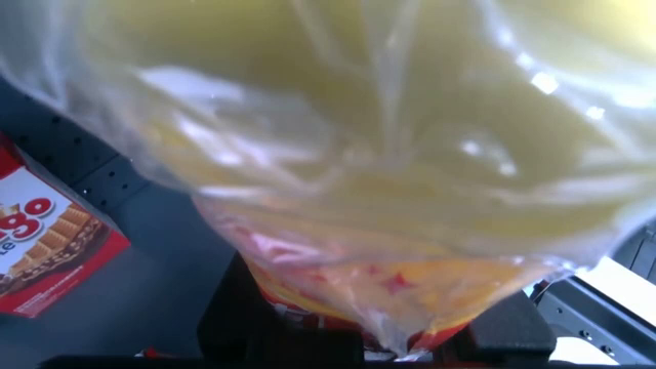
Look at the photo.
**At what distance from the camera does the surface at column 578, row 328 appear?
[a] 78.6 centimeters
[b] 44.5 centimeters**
[b]

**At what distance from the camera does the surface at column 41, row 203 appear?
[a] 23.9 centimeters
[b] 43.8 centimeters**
[a]

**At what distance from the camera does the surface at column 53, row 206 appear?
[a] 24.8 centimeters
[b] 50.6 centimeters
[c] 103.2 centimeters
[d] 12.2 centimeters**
[a]

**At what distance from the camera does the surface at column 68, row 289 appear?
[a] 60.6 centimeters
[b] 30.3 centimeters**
[b]

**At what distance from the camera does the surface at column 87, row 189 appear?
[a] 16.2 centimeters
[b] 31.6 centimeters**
[b]

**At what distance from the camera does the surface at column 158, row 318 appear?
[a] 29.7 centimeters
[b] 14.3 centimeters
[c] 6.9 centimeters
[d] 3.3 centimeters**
[a]

